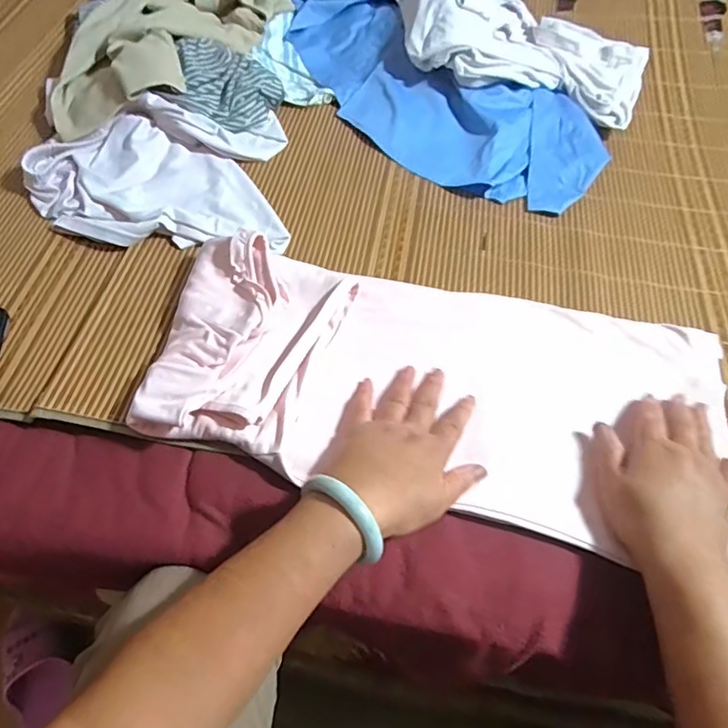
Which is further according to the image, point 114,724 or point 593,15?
point 593,15

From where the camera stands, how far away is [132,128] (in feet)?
2.205

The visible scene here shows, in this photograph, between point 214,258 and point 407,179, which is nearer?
point 214,258

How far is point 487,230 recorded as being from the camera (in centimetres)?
66.2

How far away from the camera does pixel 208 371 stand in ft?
1.546

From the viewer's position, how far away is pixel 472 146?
73.1 cm

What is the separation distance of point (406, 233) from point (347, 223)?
7.0 cm

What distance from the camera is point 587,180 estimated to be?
2.328ft

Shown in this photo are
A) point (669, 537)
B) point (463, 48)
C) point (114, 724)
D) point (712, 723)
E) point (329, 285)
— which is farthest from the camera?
point (463, 48)

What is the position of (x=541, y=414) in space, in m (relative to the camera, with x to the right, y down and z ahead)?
(0.159, 0.047, 0.523)

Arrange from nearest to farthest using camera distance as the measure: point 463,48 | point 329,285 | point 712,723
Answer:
point 712,723 → point 329,285 → point 463,48

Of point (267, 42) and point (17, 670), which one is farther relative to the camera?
point (267, 42)

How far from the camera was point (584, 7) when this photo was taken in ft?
3.236

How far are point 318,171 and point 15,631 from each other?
0.764 m

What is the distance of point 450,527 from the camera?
44.9 centimetres

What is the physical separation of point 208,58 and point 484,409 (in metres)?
0.584

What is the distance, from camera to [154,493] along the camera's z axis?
435 millimetres

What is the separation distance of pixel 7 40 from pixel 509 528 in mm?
991

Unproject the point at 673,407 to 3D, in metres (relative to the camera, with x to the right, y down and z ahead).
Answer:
(0.268, 0.039, 0.517)

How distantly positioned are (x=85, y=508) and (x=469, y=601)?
0.315 meters

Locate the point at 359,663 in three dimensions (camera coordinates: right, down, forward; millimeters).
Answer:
(-6, 288, 522)

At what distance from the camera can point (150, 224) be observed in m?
0.580

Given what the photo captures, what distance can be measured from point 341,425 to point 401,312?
0.477 ft
